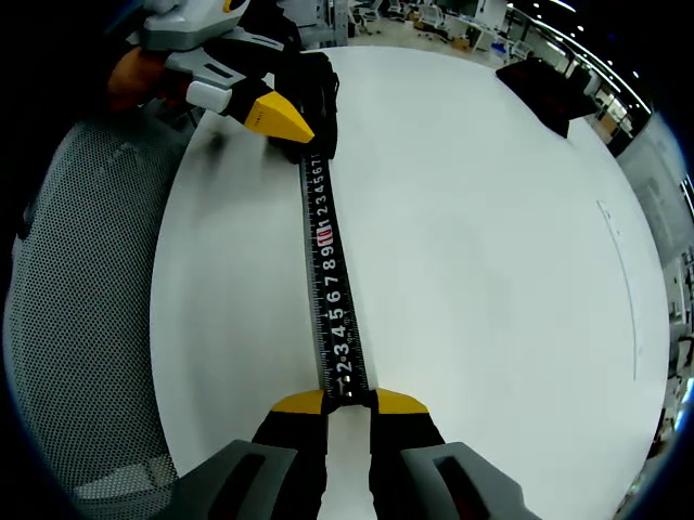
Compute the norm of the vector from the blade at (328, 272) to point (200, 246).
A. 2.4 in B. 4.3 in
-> B
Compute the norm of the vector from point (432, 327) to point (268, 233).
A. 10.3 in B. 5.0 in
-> B
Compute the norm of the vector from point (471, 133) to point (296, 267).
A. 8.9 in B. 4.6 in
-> A
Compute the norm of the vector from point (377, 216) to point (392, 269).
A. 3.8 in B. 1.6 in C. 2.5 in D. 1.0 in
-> B
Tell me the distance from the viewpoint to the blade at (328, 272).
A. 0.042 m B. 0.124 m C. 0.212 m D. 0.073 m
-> B
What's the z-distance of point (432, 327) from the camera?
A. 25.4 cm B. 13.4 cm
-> B
